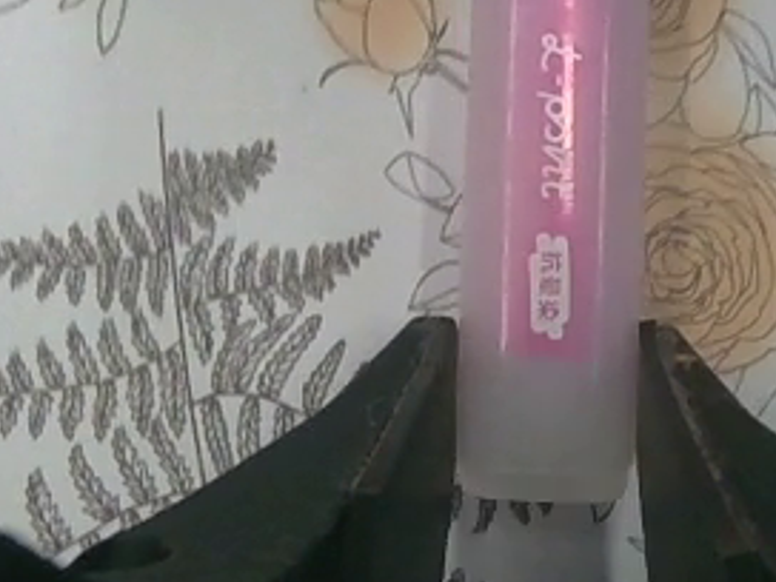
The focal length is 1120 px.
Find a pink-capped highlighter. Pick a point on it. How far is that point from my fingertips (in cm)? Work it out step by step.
Where the fingertips would meet: at (543, 348), depth: about 14.9 cm
Pink-capped highlighter: at (554, 252), depth: about 14.1 cm
Ahead = object depth - fingertip depth = 14.1 - 14.9 = -0.8 cm
Right of the fingertips: about 0.2 cm
Down from the fingertips: about -1.3 cm
Total distance = sqrt(ahead^2 + right^2 + down^2) = sqrt((-0.8)^2 + 0.2^2 + (-1.3)^2) = 1.5 cm
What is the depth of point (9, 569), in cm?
3.4
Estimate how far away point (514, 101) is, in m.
0.143
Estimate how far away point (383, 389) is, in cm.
11.3
